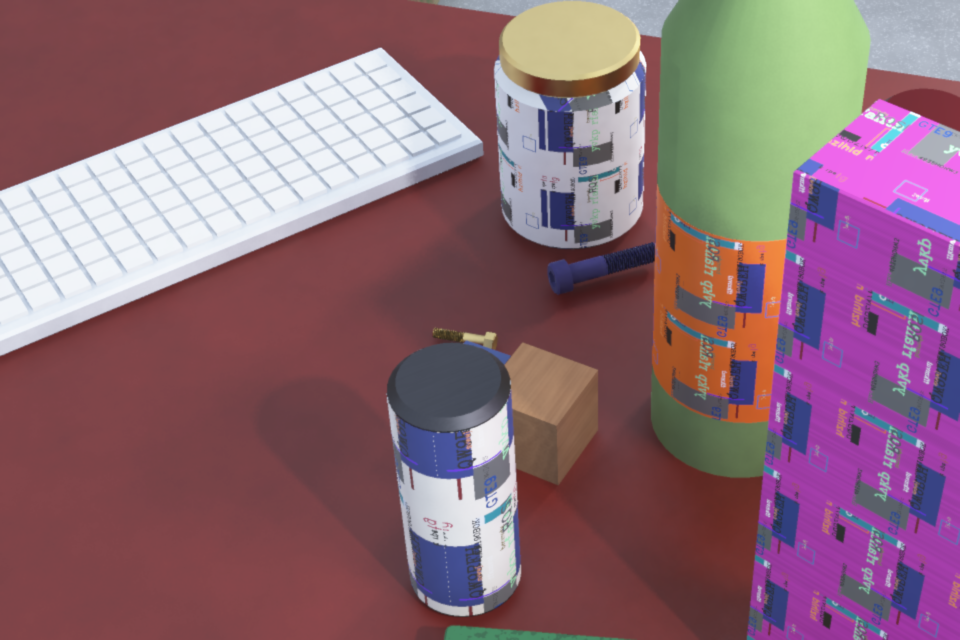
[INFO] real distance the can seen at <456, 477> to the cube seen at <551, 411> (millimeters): 117
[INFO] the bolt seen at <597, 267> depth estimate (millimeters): 923
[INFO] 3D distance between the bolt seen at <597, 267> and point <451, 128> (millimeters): 158
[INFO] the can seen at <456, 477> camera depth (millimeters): 695
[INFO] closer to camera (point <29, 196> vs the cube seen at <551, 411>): cube seen at <551, 411>
